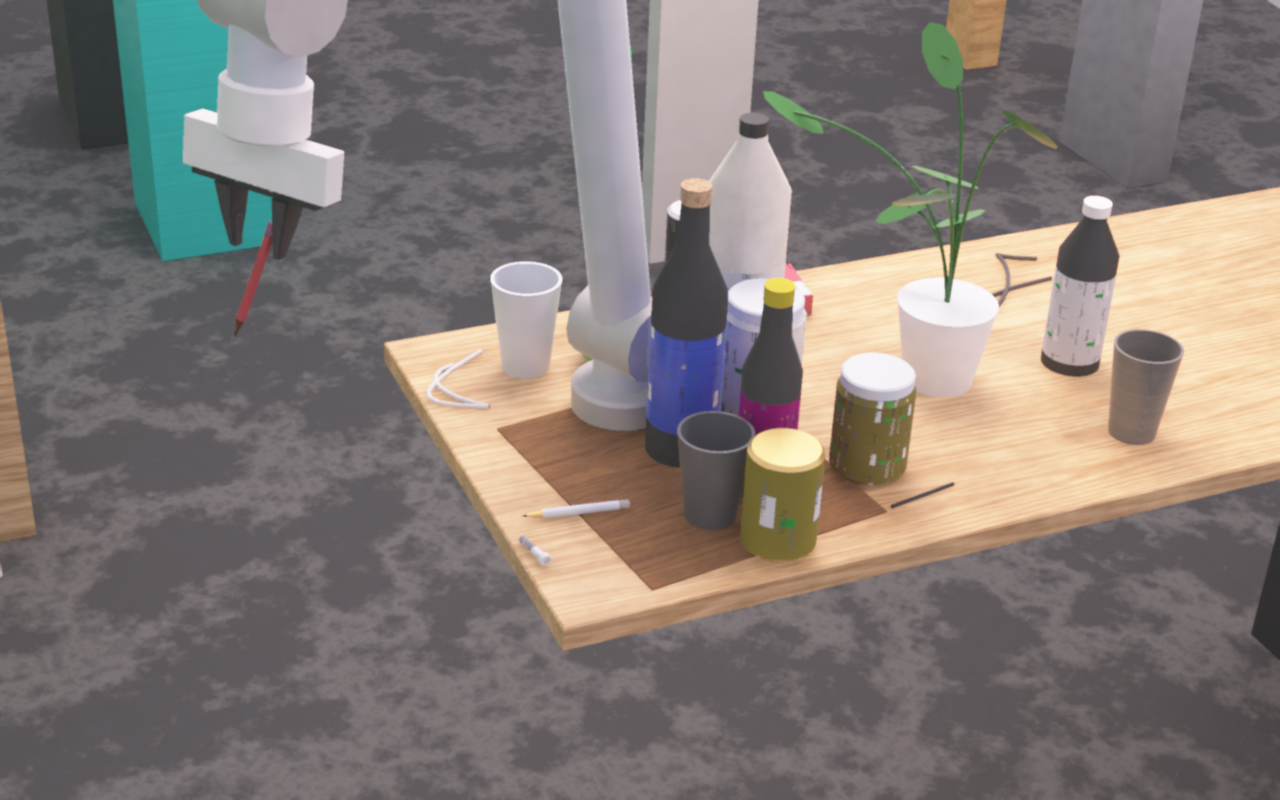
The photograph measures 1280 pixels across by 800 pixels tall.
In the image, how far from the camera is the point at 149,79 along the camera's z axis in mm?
3879

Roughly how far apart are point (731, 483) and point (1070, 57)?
373.0cm

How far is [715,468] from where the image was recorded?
6.087 ft

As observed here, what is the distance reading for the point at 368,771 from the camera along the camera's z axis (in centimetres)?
279.4

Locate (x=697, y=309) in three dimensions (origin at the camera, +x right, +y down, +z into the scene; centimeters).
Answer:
(5.6, -8.8, 190.1)

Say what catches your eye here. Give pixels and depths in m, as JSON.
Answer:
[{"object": "bottle", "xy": [1081, 294], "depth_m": 2.136}]

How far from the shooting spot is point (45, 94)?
481.7 cm

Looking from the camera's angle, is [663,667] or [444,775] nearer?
[444,775]

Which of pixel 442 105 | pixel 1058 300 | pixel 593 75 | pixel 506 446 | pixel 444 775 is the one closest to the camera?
pixel 593 75

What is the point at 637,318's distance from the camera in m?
2.00

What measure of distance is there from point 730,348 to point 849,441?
6.18 inches

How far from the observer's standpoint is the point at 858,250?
4.26m

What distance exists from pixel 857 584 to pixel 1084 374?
109.2 cm

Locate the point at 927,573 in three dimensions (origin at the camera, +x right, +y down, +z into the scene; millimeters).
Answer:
(481, 290, 3253)

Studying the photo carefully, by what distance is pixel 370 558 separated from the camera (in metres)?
3.23

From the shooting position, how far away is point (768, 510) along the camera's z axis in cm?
183.1

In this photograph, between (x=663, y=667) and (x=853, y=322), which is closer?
(x=853, y=322)

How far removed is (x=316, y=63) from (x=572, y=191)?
991 millimetres
